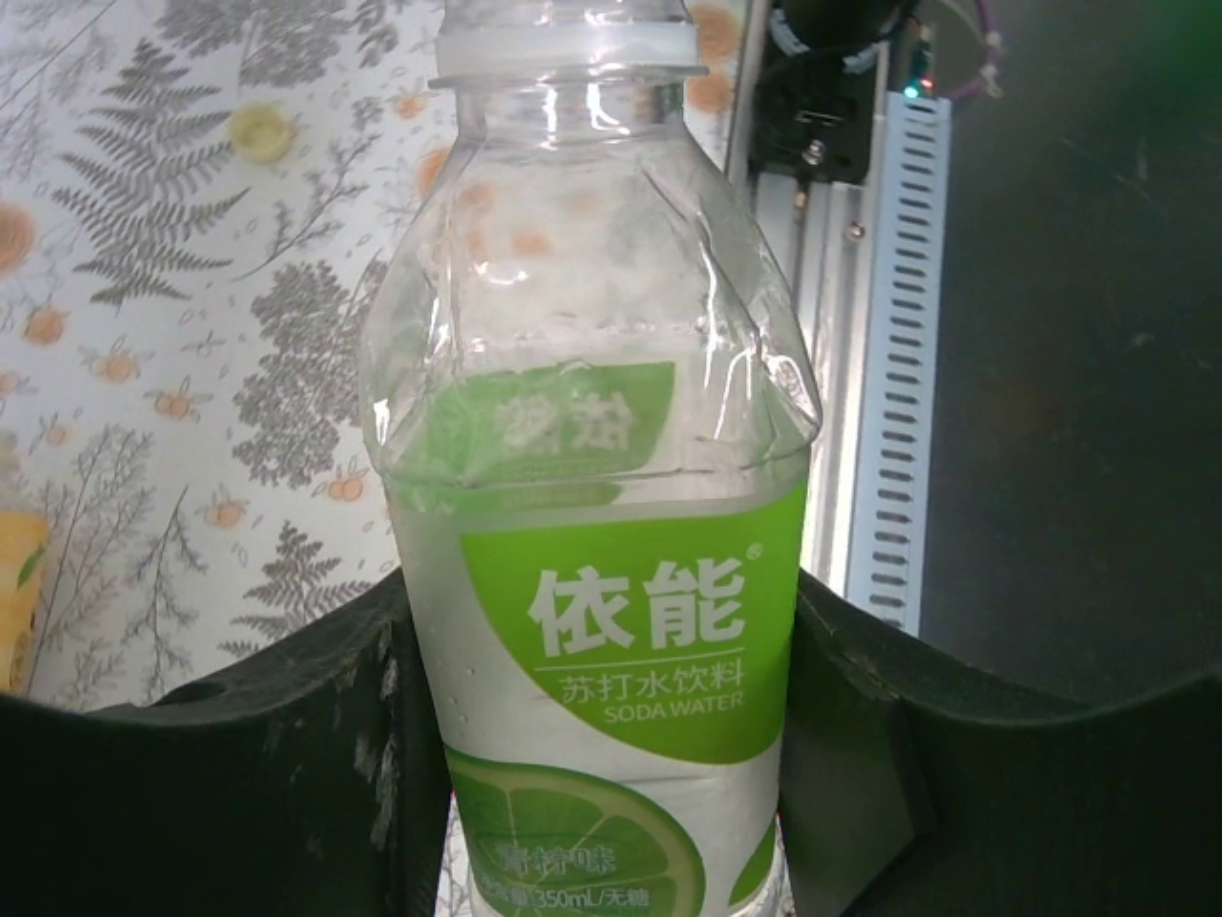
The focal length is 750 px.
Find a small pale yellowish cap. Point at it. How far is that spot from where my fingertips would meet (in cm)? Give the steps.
Where the fingertips would meet: pixel (610, 554), depth: about 14.9 cm
Small pale yellowish cap: pixel (260, 130), depth: about 40.8 cm
Ahead = object depth - fingertip depth = 40.8 - 14.9 = 25.9 cm
Right of the fingertips: about -19.0 cm
Down from the fingertips: about -20.0 cm
Total distance = sqrt(ahead^2 + right^2 + down^2) = sqrt(25.9^2 + (-19.0)^2 + (-20.0)^2) = 37.8 cm
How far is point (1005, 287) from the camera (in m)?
0.429
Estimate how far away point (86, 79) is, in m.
0.405
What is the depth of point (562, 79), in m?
0.086
